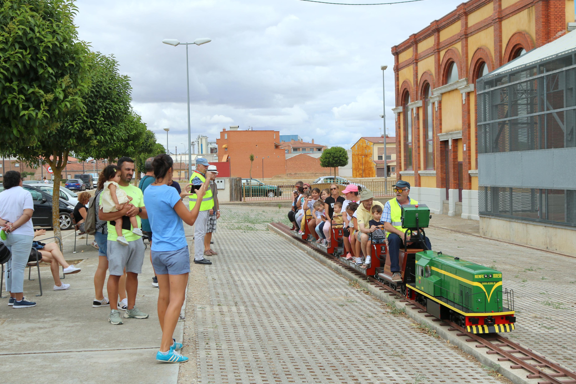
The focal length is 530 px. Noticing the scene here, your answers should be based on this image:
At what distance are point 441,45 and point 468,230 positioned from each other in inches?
385

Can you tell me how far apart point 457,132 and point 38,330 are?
2017 centimetres

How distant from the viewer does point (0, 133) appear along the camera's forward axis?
6.12 m

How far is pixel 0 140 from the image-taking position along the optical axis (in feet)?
20.4

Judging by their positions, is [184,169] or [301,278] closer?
[301,278]

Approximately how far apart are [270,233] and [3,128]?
41.7ft

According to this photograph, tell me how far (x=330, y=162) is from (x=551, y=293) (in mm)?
65781

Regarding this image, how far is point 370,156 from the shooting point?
6897 centimetres

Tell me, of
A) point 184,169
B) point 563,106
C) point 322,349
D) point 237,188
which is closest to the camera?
point 322,349

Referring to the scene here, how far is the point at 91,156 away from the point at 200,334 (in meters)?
20.7

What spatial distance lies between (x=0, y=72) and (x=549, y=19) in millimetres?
16506

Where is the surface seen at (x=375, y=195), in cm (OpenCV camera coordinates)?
(591, 25, 3591)

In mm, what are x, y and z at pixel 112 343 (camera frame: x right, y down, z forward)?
(-1801, 1561, 5398)

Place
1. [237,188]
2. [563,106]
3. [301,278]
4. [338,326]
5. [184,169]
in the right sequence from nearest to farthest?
[338,326] → [301,278] → [563,106] → [237,188] → [184,169]

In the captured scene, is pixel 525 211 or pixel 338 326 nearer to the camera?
pixel 338 326

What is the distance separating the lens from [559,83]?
13.1 m

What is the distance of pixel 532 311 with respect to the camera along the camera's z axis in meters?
7.43

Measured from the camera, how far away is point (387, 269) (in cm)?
846

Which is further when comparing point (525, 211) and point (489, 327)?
point (525, 211)

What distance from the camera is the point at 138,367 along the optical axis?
4.68 metres

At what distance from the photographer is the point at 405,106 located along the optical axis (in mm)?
29707

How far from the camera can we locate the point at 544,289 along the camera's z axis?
8980 mm

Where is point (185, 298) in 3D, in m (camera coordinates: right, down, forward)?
(-1.52, 1.58, 7.83)
